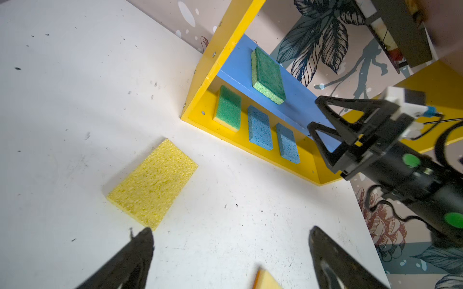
- Of the yellow sponge seen at (145, 195) or the green sponge seen at (267, 82), which one would someone be wrong to call the one on the right in this photo?
- The yellow sponge
- Horizontally speaking, is the yellow sponge seen at (145, 195) between the green sponge seen at (267, 82) and the right edge of the image?
- No
